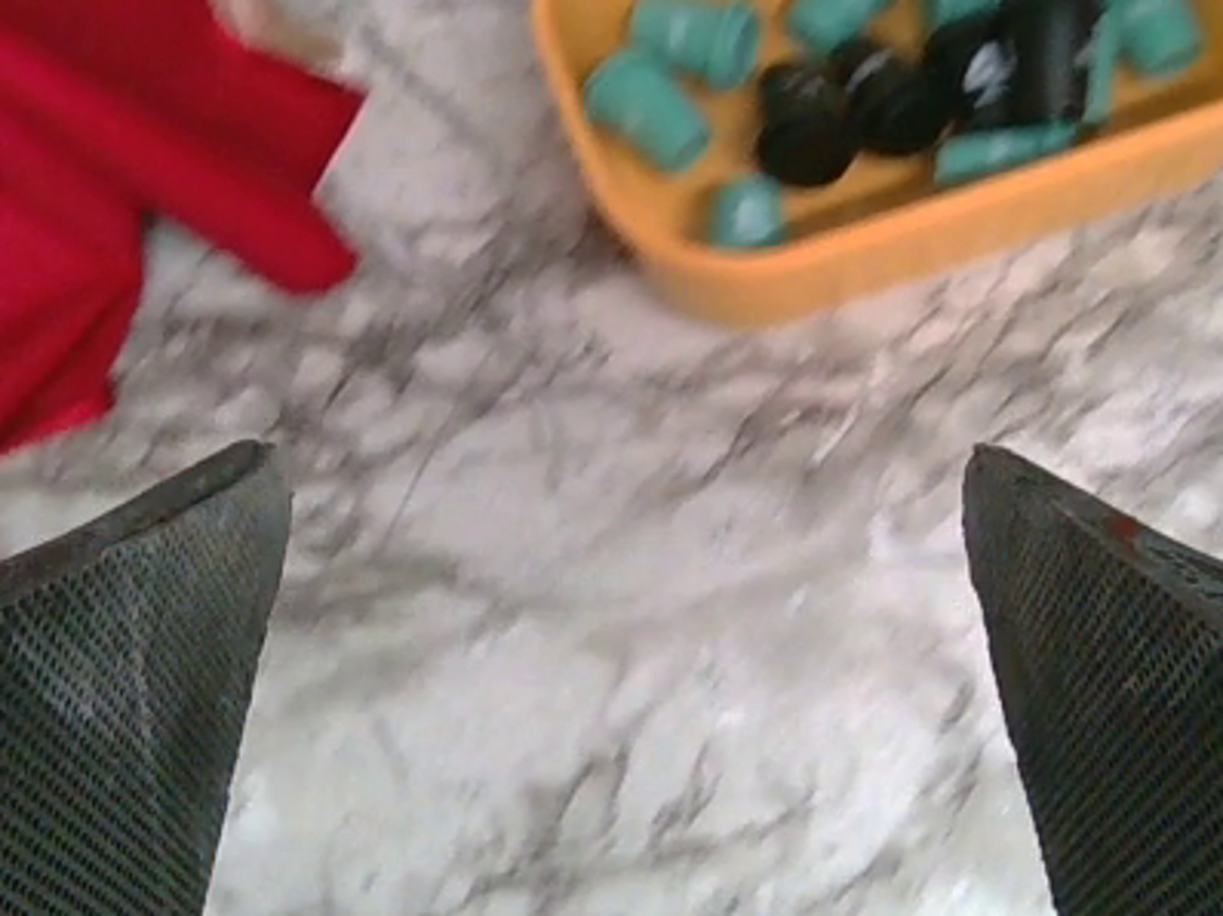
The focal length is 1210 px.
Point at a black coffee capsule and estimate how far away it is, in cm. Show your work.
Pixel: (806, 149)
Endpoints: (806, 63), (806, 185)
Size in pixels = 185 - 63 = 122 px
True size: about 4.4 cm
Depth = focal length * true size / size in pixels = 1210 * 4.4 / 122 = 43.6 cm
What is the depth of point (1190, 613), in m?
0.090
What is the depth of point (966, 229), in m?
0.380
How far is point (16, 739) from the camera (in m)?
0.086
